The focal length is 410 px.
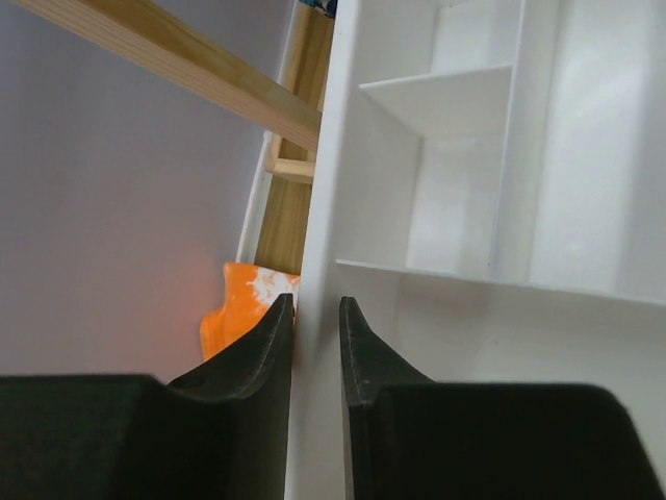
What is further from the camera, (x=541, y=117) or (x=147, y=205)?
(x=147, y=205)

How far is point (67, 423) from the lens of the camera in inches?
1.24

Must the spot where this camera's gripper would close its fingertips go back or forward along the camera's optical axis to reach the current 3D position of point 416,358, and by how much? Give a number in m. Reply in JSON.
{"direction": "forward", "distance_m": 0.038}

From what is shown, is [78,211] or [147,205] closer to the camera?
[78,211]

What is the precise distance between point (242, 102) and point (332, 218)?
0.146 metres

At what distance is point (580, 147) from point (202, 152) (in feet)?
1.363

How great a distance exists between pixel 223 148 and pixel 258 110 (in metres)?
0.259

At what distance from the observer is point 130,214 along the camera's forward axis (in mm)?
427

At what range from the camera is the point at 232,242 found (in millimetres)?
542

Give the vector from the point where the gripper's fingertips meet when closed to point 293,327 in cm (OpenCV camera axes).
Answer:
(-0.7, 0.4, -1.8)

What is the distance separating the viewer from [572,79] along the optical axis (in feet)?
0.546

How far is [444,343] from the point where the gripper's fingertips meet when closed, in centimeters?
6.7

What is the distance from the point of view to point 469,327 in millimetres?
175

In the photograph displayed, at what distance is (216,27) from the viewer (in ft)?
1.504

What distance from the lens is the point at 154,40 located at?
0.187m

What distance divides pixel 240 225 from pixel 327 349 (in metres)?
0.427

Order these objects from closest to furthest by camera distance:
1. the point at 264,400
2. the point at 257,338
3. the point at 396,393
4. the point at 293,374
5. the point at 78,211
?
the point at 396,393
the point at 264,400
the point at 257,338
the point at 293,374
the point at 78,211

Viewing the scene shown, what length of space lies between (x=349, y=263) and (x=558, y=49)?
0.128 metres

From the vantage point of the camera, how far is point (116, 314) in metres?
0.436

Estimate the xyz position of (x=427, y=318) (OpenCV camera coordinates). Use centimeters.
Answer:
(4.2, 2.9, 18.5)

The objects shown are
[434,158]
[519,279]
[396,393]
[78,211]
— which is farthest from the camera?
[78,211]

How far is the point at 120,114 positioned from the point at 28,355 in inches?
9.66

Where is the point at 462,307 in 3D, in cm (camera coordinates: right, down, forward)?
(5.5, 2.3, 17.6)

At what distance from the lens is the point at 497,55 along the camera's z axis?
0.183 meters

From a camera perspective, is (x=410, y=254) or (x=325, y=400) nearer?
(x=325, y=400)

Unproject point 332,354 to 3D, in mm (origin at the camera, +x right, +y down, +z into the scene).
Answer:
(-1, 36, 148)

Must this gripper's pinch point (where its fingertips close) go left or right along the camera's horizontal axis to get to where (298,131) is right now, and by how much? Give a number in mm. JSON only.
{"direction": "left", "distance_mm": 21}
